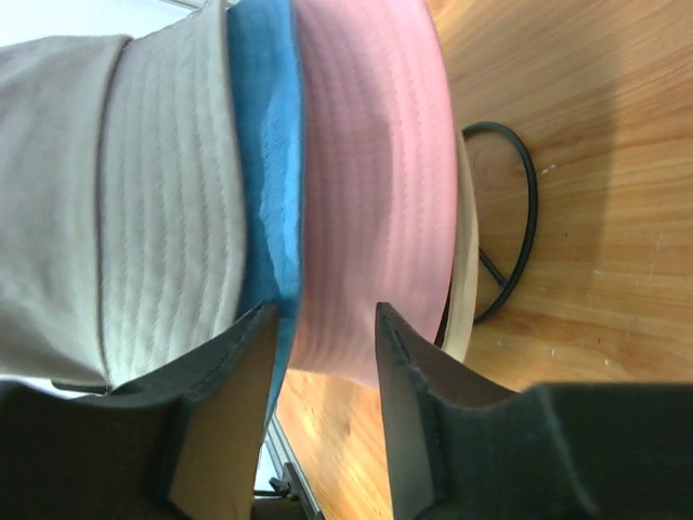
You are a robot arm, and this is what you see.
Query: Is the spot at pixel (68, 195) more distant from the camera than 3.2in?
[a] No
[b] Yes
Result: b
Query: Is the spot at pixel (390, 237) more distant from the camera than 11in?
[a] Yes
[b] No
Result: b
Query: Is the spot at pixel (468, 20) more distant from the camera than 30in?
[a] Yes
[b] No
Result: b
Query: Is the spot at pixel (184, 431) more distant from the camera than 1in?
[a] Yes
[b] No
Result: a
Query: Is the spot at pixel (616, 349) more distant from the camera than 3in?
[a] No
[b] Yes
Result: b
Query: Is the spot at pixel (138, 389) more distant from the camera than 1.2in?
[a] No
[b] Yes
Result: b
